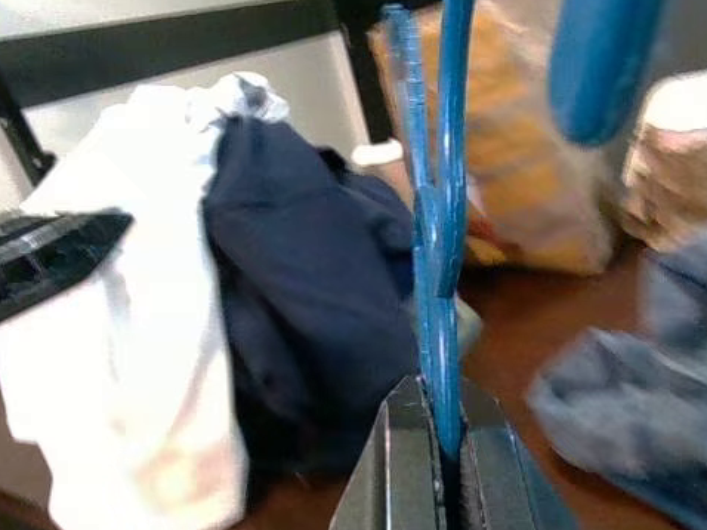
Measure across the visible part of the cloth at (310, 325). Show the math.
Real size: about 24.8 cm
Edges: (306, 142), (314, 469)
Apparent size = sqrt((314 - 306)^2 + (469 - 142)^2) = 327 px
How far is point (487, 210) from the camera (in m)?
0.575
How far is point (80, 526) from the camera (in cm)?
37.9
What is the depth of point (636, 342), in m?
0.335
